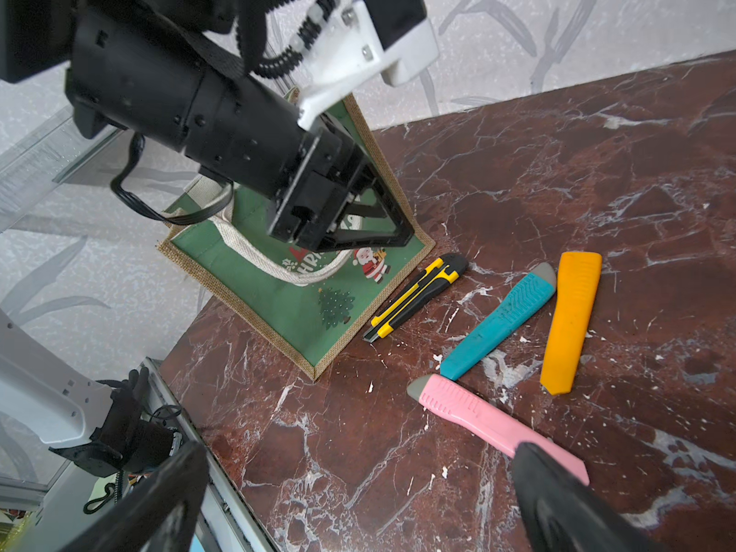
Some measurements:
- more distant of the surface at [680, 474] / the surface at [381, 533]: surface at [381, 533]
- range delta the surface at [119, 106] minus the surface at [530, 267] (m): -0.213
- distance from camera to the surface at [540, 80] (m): 0.551
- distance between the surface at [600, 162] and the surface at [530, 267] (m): 0.162
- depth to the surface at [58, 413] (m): 0.333
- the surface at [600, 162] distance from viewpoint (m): 0.396
